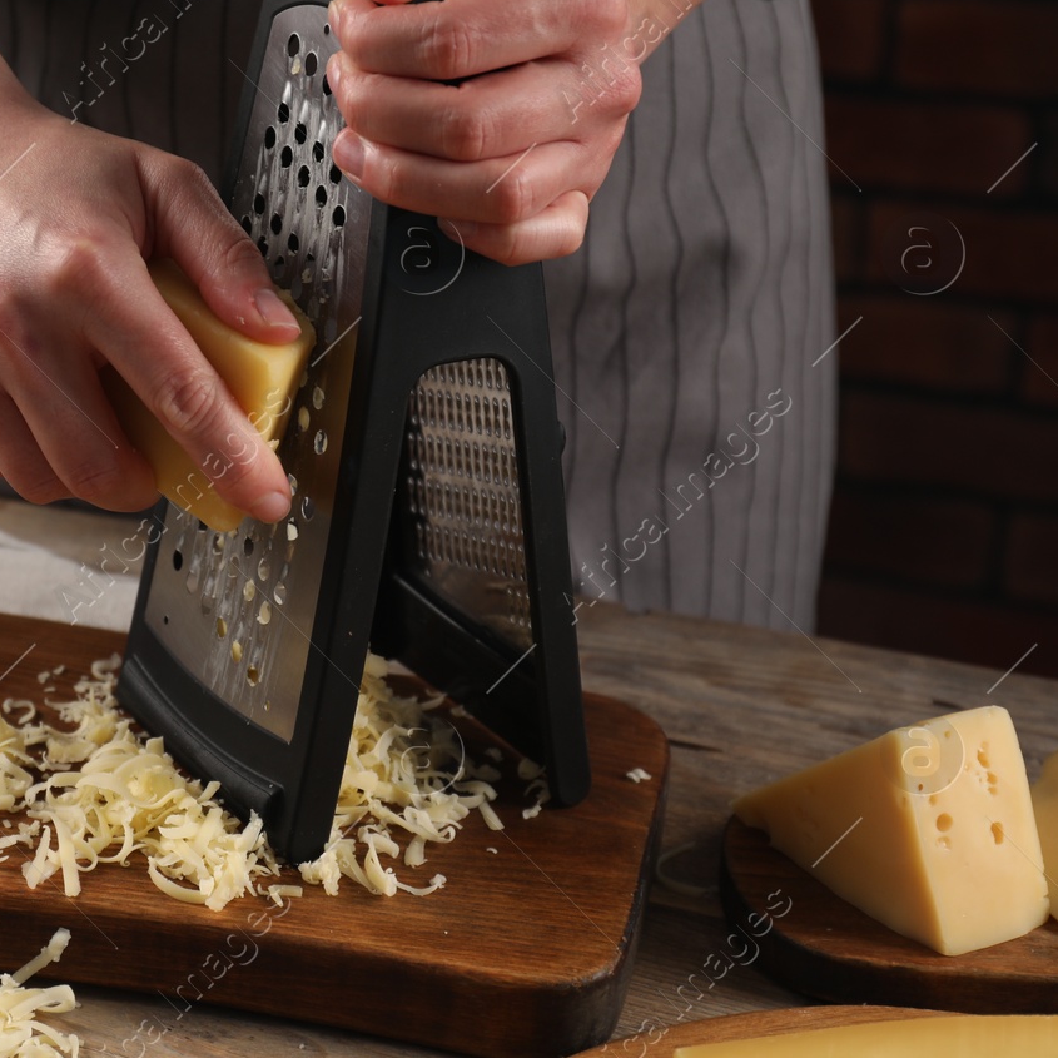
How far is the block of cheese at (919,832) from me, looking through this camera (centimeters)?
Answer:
65.7 centimeters
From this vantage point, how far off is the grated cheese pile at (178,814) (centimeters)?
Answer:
69.7 centimeters
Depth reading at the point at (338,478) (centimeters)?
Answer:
66.4 centimeters
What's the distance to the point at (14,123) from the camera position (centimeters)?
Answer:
71.1 centimeters
